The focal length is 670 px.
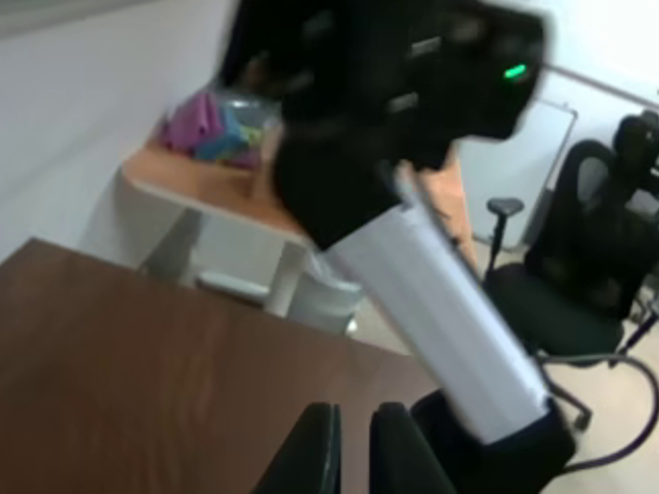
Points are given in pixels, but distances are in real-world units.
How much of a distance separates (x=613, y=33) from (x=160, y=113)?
3010mm

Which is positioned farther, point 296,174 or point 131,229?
point 131,229

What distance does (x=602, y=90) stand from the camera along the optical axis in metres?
3.713

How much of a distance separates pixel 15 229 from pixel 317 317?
524mm

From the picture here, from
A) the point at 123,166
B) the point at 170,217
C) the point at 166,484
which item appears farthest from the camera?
the point at 170,217

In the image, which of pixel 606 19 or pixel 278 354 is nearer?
pixel 278 354

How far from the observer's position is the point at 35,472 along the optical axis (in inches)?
28.34

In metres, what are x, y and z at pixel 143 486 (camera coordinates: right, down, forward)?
(-0.202, 0.260, 0.747)

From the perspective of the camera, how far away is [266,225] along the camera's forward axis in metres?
1.383

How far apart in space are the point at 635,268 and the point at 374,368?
5.624ft

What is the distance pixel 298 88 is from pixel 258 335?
83.5 cm

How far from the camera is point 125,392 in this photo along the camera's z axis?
857 mm

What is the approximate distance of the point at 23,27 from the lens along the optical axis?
2.702 ft

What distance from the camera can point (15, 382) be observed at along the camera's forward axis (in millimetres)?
814

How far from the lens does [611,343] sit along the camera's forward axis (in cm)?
224.7

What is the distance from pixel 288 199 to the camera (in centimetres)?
34.1

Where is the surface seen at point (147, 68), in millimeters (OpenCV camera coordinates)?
(-368, -363, 1335)

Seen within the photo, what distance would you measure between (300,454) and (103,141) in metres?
1.247

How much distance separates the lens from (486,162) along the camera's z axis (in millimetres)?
3985

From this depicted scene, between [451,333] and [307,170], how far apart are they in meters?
0.135

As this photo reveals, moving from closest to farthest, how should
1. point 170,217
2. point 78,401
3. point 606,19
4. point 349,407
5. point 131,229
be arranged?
point 78,401 < point 349,407 < point 131,229 < point 170,217 < point 606,19

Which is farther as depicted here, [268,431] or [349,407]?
[349,407]

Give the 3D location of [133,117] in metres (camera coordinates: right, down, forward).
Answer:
(-0.400, -0.267, 1.356)
